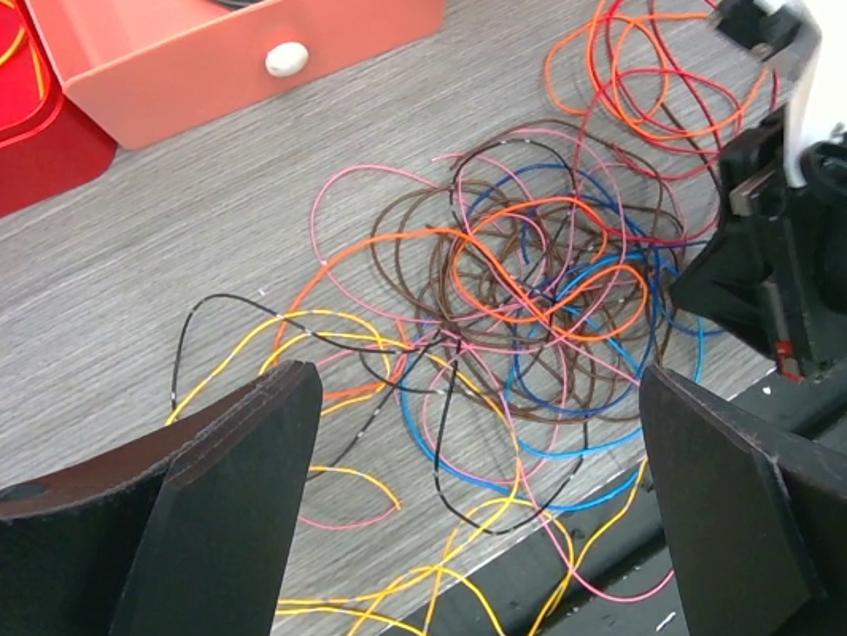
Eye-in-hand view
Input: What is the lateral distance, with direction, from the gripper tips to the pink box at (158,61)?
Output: left: 14.1 cm
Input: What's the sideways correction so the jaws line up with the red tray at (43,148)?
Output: left: 19.4 cm
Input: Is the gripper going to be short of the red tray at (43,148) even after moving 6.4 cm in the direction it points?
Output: yes
